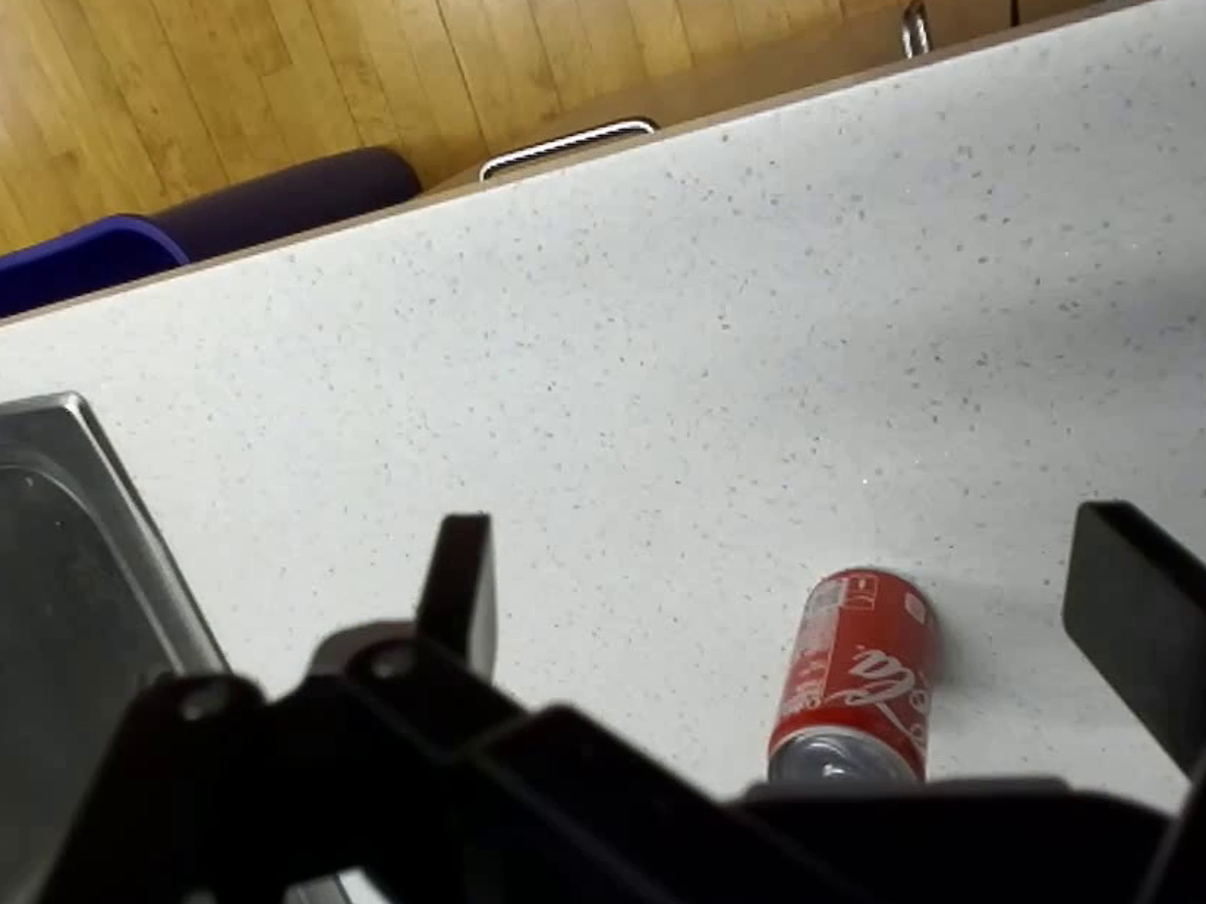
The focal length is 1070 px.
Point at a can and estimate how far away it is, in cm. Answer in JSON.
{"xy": [853, 705], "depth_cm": 39.1}
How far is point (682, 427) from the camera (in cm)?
46.0
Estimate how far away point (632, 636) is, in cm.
51.8
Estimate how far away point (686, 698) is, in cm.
52.3
